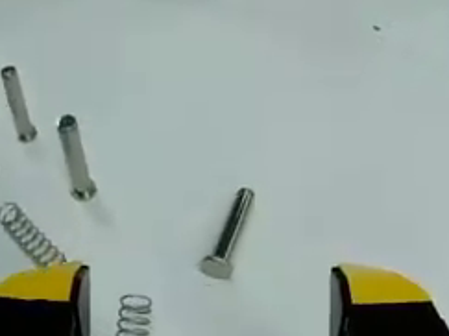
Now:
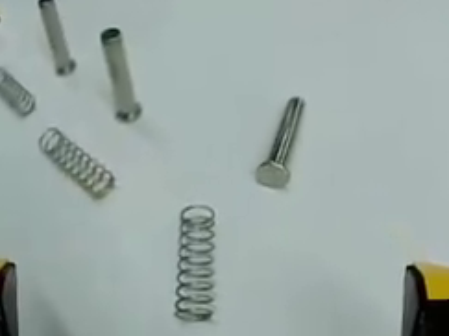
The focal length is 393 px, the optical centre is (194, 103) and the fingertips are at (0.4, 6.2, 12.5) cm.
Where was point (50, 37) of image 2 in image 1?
[13, 107]
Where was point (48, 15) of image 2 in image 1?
[11, 86]
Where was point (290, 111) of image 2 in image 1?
[238, 205]
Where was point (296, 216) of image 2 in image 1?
[234, 308]
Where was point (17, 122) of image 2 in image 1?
out of view
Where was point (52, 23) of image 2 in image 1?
[14, 93]
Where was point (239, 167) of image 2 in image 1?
[183, 255]
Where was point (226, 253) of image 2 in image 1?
out of view
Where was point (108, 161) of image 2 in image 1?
[60, 242]
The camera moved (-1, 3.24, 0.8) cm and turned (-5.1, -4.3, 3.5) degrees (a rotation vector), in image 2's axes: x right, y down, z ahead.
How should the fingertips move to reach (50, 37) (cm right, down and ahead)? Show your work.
Match in image 1: (13, 107)
Lens distortion: too large to triangulate
Depth ≈ 26.1 cm
Right of the camera ≈ -10.1 cm
Down from the camera ≈ -4.6 cm
Offset = (right, down, depth) − fingertips = (-10.1, -4.6, 26.1) − (0.4, 6.2, 12.5) = (-10.5, -10.8, 13.6) cm
Between the fingers? no
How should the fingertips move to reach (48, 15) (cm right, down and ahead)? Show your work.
Match in image 1: (11, 86)
Lens distortion: too large to triangulate
Depth ≈ 24.8 cm
Right of the camera ≈ -9.9 cm
Down from the camera ≈ -6.0 cm
Offset = (right, down, depth) − fingertips = (-9.9, -6.0, 24.8) − (0.4, 6.2, 12.5) = (-10.3, -12.2, 12.3) cm
Between the fingers? no
